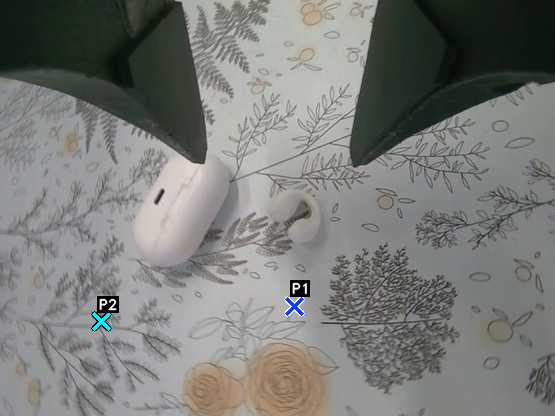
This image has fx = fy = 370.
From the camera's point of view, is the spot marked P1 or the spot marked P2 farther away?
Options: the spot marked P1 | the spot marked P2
the spot marked P2
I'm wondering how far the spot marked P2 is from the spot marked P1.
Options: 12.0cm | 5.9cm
12.0cm
